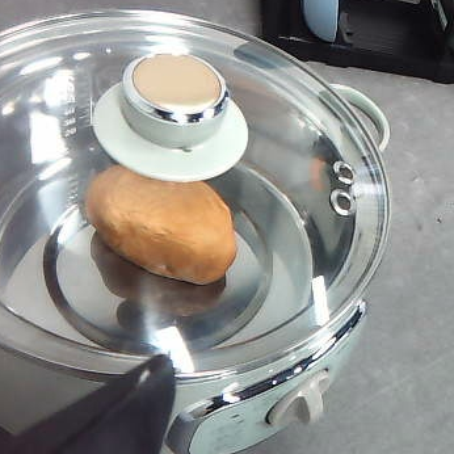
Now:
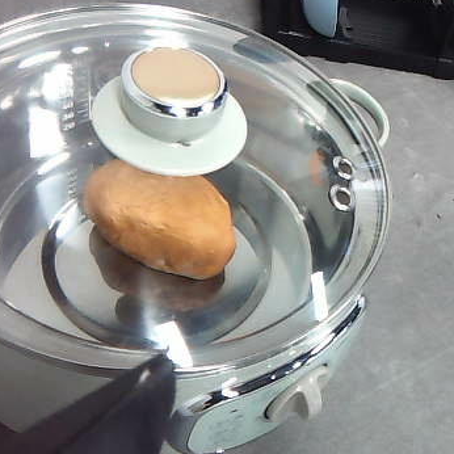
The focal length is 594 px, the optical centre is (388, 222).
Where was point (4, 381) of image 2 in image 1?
[6, 386]
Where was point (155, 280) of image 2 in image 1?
[156, 285]
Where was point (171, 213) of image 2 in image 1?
[172, 218]
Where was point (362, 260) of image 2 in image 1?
[363, 264]
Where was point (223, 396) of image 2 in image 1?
[225, 402]
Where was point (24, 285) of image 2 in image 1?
[25, 291]
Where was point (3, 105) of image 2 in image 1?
[4, 111]
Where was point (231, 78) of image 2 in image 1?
[232, 83]
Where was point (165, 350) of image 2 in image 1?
[167, 354]
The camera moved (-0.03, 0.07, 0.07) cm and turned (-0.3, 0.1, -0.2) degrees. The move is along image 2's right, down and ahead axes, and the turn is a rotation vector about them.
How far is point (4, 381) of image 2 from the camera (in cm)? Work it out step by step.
Same point in image 1: (6, 386)
Lens distortion: small
With the camera's turn undone = (6, 386) rotated by (0.3, -0.1, 0.2) degrees = (5, 382)
Shift in x = 5 − 4 = 1 px, too small to triangulate
Depth by eye ≈ 26.8 cm
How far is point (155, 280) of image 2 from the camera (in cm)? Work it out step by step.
Same point in image 1: (156, 285)
Lens distortion: small
With the camera's turn undone = (156, 285) rotated by (0.3, -0.1, 0.2) degrees = (155, 281)
Shift in y = 281 − 280 = 1 px, too small to triangulate
Depth by eye ≈ 38.8 cm
